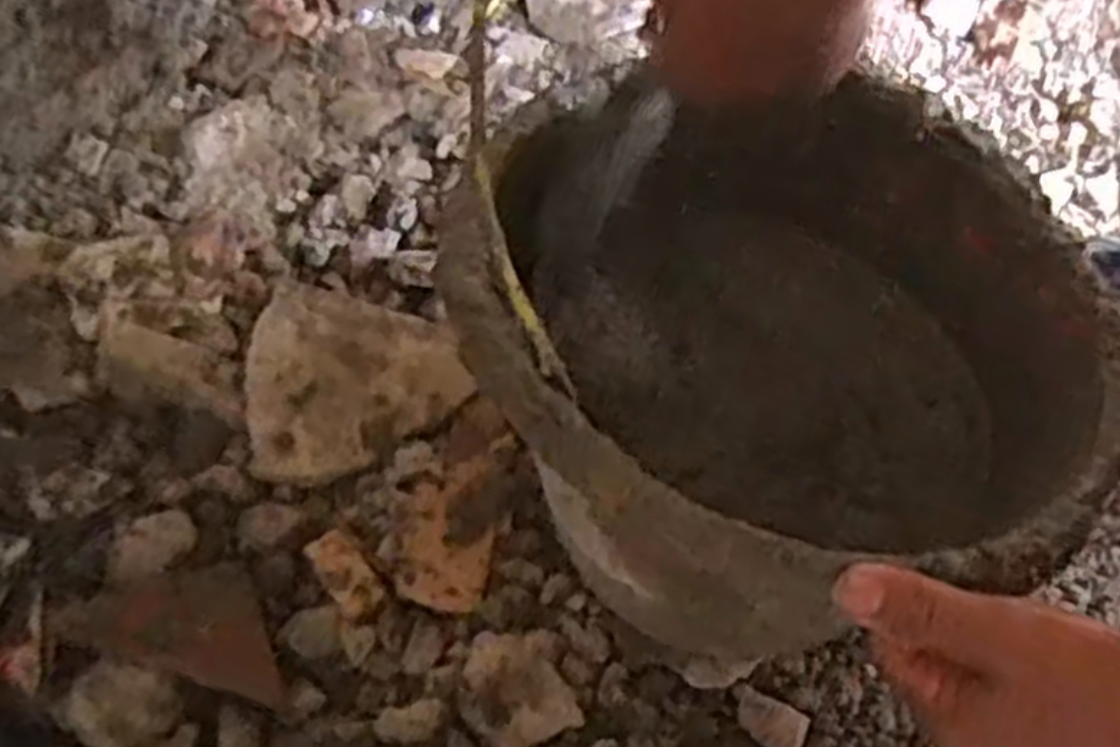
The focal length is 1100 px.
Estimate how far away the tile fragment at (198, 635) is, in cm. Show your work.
Endpoints: (88, 611), (282, 676)
Actual span ≈ 11.0 cm
Apparent span = √((282 - 88)² + (676 - 611)²) = 205 px
Depth = focal length × actual span / apparent span = 1100 × 11.0 / 205 = 59.0 cm
